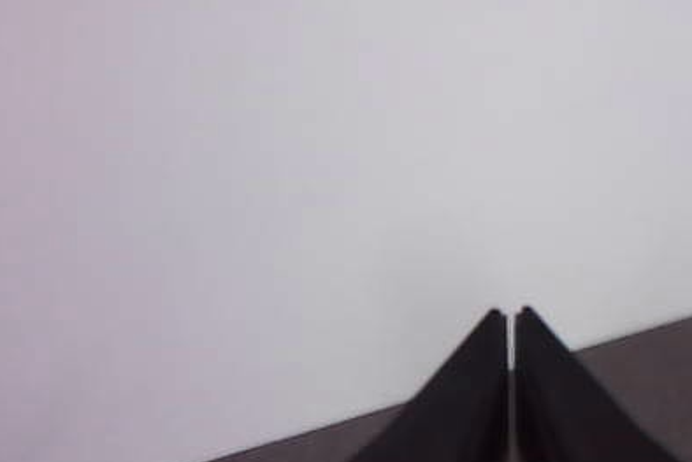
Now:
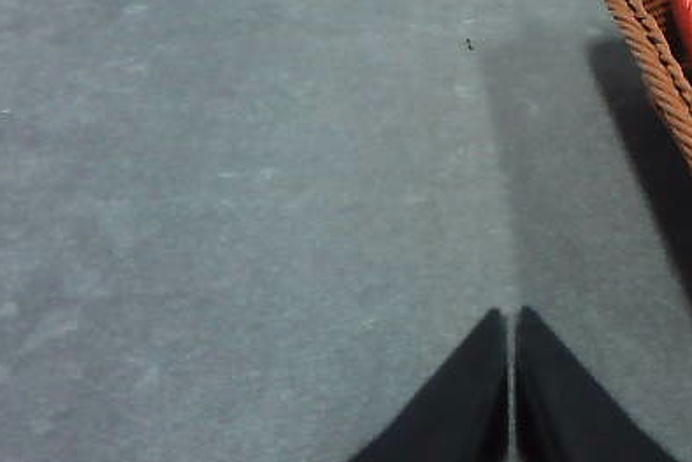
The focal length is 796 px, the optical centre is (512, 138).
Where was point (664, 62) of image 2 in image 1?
out of view
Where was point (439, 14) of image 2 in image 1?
out of view
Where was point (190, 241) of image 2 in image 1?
out of view
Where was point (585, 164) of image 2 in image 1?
out of view
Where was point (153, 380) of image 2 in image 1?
out of view
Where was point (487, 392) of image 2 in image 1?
on the gripper
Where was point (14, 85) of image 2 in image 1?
out of view
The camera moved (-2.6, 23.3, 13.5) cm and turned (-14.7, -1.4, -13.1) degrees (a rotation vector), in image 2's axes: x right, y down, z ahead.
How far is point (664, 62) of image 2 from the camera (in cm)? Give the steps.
In image 1: out of view, so can't triangulate
Estimated depth ≈ 32.5 cm
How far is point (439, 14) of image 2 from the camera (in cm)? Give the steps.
In image 1: out of view, so can't triangulate
Estimated depth ≈ 50.8 cm
